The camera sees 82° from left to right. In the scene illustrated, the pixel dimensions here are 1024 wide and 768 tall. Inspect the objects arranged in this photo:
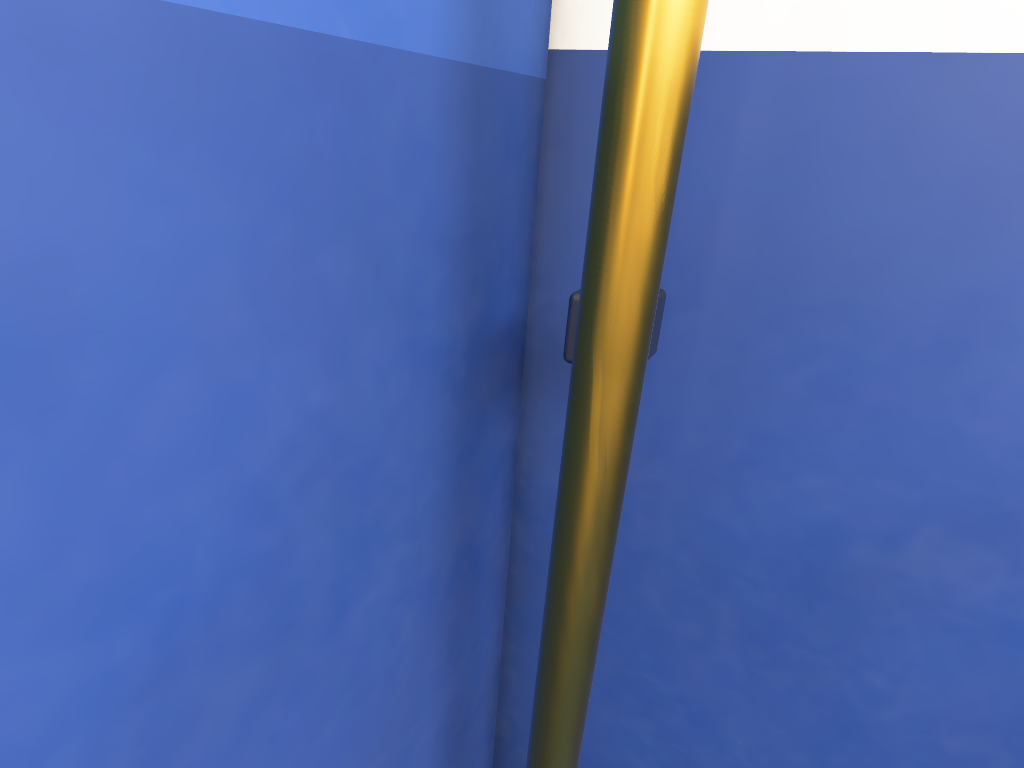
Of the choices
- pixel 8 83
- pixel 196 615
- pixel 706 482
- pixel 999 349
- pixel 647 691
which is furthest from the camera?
pixel 647 691

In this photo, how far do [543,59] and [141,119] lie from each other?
31.5 centimetres

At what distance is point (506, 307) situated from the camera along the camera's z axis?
49.2 cm

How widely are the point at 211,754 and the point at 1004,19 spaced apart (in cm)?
59.4

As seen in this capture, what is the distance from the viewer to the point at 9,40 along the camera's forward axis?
177 mm

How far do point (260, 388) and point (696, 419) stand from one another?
336mm

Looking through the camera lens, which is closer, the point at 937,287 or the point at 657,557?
the point at 937,287

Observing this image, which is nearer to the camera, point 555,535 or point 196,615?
point 196,615

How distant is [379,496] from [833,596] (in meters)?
0.368

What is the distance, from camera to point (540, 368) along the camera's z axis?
54.2 centimetres

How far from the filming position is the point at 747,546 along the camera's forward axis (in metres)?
0.495

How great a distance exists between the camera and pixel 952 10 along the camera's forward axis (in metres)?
0.326

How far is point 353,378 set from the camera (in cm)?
35.0

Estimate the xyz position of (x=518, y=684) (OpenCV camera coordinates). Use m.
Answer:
(0.008, 0.362, 0.706)

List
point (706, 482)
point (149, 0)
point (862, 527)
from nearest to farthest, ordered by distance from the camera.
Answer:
point (149, 0) → point (862, 527) → point (706, 482)

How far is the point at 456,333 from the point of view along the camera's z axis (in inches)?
17.14

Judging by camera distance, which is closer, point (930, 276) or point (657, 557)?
point (930, 276)

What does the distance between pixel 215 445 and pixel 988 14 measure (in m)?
0.464

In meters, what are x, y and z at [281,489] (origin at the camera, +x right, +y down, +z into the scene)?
(-0.127, 0.058, 0.322)

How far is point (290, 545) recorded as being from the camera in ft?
1.115

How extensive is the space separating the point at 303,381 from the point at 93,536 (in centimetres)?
11.6

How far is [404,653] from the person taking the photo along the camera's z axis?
49.3 centimetres

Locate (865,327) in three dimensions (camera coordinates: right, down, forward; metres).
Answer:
(0.240, -0.038, 0.398)
